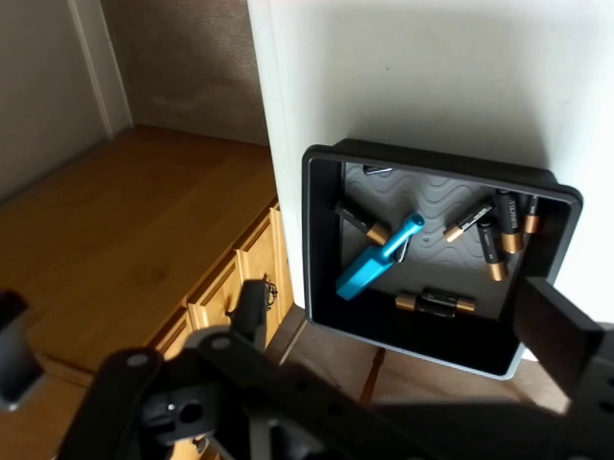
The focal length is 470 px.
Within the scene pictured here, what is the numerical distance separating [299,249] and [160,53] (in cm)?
102.1

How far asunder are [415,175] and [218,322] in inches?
24.98

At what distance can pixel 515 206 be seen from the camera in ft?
1.046

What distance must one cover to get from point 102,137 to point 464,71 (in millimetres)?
1283

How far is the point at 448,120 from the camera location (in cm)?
31.5

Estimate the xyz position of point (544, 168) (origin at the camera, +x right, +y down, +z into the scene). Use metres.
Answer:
(0.157, -0.040, 0.310)

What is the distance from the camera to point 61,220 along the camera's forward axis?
3.302 ft

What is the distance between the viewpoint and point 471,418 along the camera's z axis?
90 mm

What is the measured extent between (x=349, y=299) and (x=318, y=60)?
20.7 cm

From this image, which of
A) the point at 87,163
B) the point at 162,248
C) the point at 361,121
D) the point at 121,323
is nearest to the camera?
the point at 361,121

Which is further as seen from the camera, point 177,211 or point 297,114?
point 177,211

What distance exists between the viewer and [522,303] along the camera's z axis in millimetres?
155

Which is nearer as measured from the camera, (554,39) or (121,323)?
(554,39)

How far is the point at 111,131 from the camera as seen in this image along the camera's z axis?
4.485ft

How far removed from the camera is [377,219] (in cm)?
37.9

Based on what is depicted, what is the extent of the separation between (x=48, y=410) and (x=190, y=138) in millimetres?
862

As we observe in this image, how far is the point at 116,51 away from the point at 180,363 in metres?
1.395

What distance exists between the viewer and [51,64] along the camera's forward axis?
46.20 inches

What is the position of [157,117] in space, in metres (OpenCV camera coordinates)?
(-0.440, -0.331, 1.383)

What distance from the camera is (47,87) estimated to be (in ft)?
3.846

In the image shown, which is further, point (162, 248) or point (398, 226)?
point (162, 248)

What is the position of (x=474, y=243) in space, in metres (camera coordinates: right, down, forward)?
(0.128, 0.010, 0.360)

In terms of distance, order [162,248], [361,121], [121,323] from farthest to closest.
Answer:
[162,248]
[121,323]
[361,121]
